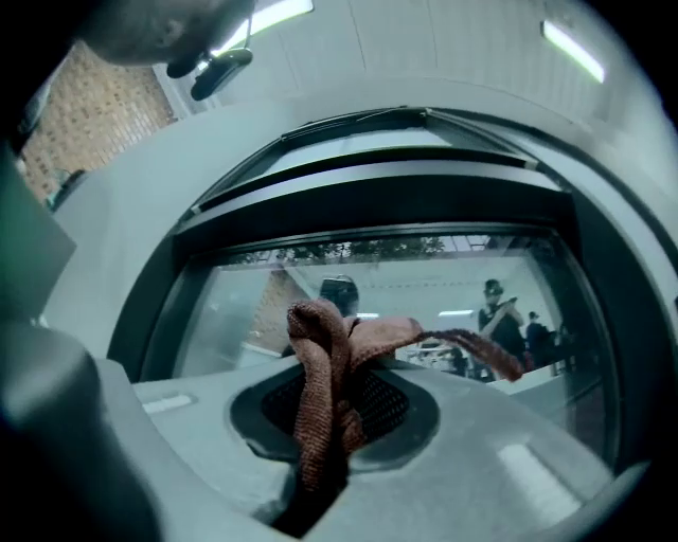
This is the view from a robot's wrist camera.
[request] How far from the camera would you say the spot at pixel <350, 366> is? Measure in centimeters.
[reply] 8.5 centimeters
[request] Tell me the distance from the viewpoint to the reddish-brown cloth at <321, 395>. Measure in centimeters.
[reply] 7.0 centimeters
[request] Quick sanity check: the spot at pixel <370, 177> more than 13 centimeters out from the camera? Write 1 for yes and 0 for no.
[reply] 1
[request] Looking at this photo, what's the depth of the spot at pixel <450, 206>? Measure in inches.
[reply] 7.7 inches
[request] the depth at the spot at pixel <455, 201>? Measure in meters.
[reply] 0.188 meters
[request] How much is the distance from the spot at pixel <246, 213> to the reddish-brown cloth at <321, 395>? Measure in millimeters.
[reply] 293 millimeters
